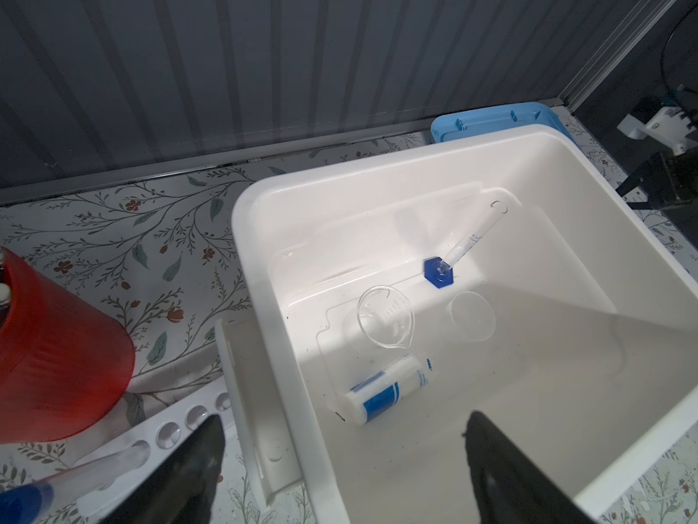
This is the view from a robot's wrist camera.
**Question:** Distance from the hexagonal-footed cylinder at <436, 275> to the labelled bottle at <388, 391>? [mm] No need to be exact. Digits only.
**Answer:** 161

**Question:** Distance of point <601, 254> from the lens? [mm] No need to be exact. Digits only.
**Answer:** 280

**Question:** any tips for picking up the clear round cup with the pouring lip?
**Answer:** grip it gently by the sides

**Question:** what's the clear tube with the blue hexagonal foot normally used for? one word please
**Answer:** measuring

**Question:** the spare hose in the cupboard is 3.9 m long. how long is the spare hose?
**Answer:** the spare hose is 3.9 m long.

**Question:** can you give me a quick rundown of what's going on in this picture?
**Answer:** a big white plastic tub sits on a floral-patterned surface with a few bits of labware and a white bottle lying in it. around it there's a red container, a white piece with round holes and a light blue plastic item, with a dark ribbed panel behind. two dark gripper fingers poke in at the bottom.

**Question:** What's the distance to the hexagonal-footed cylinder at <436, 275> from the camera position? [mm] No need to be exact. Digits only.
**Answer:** 387

